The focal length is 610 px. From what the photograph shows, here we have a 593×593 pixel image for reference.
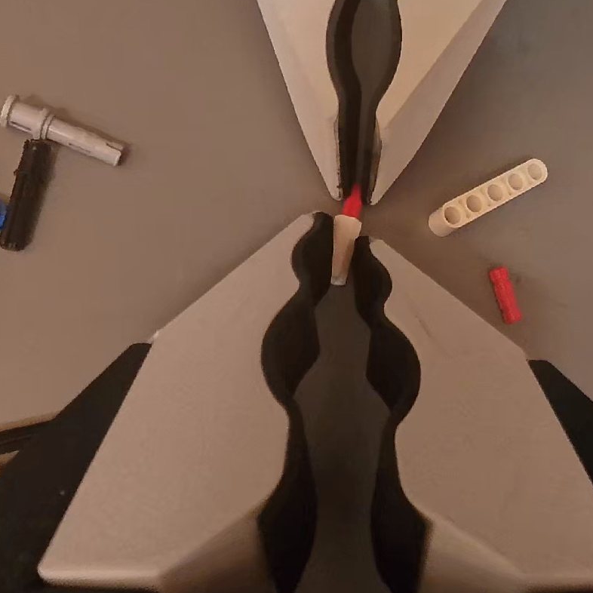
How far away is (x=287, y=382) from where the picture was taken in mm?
100

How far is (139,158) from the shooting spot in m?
0.146

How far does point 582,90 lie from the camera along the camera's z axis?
0.616 ft

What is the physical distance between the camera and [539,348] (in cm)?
16.3

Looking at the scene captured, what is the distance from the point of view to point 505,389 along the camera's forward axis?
0.086 meters
